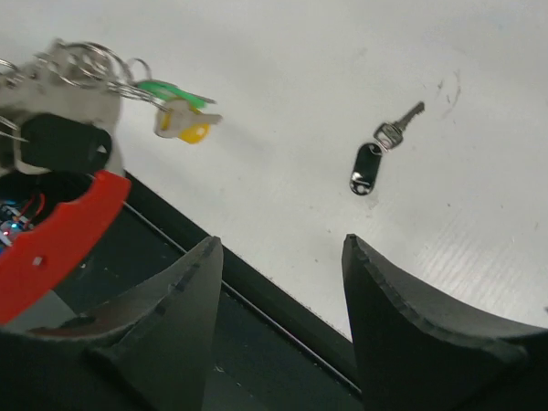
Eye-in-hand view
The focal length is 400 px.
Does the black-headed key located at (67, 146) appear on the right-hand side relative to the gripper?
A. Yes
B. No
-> B
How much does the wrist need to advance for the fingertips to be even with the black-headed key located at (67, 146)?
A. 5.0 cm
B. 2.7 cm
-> A
